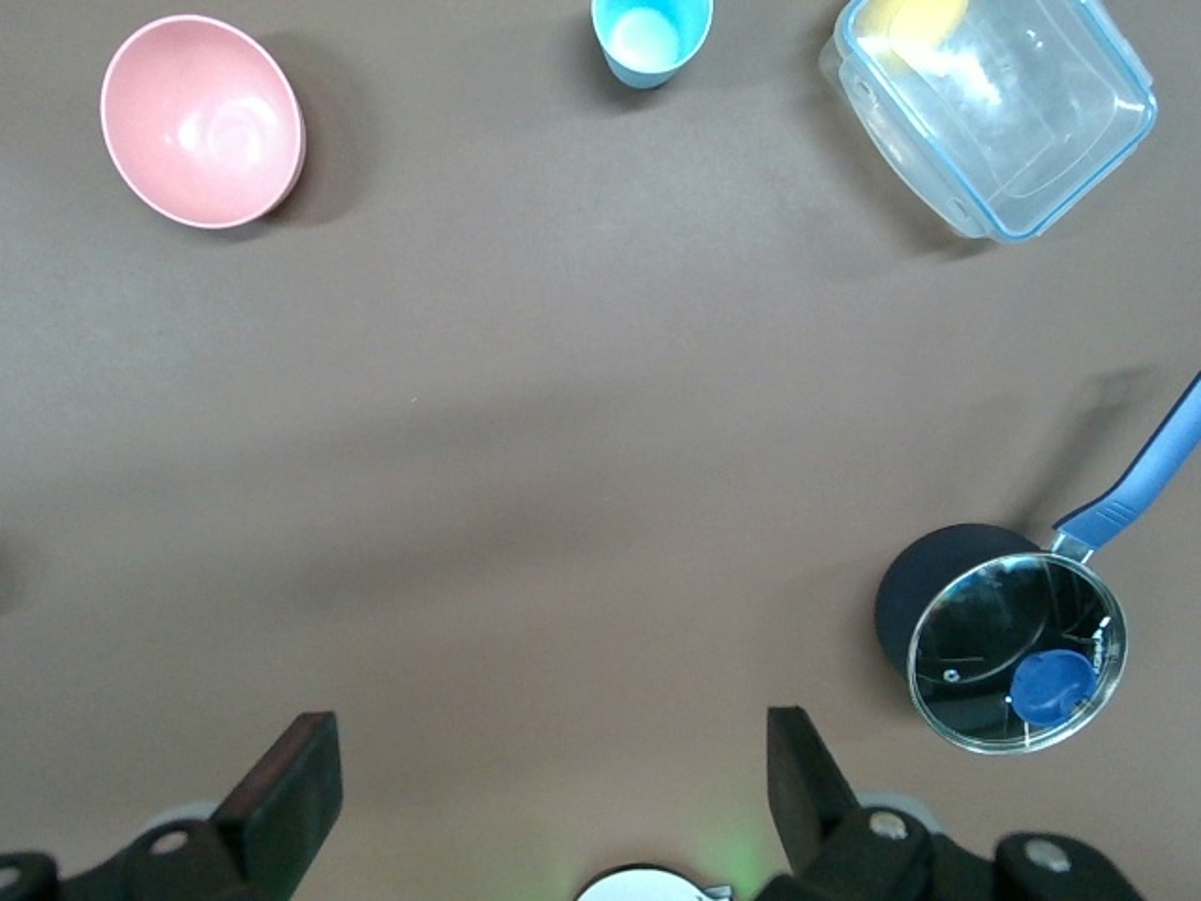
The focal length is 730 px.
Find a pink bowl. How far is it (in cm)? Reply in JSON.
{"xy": [201, 122], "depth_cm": 52.6}
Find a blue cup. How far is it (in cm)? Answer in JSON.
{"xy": [648, 38], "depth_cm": 52.9}
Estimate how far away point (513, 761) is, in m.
0.668
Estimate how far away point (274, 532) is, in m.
0.614
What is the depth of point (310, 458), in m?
0.599
